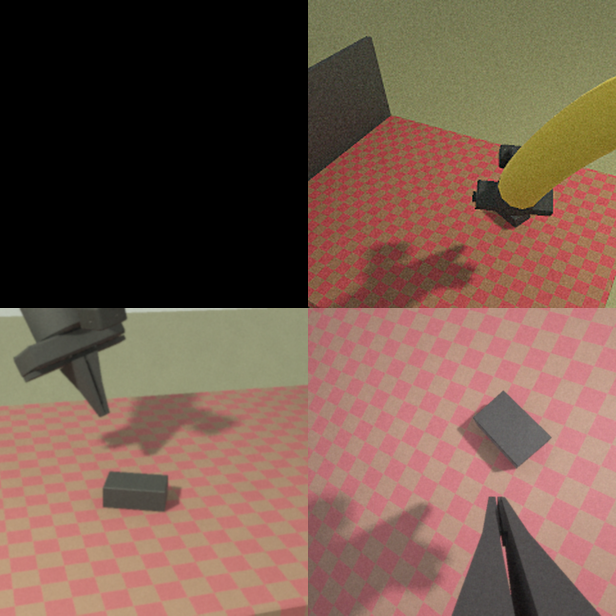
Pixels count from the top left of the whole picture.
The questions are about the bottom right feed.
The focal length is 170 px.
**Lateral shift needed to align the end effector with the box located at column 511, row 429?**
From here, 0.020m right.

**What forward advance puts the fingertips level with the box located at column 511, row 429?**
About 0.076m along the axis.

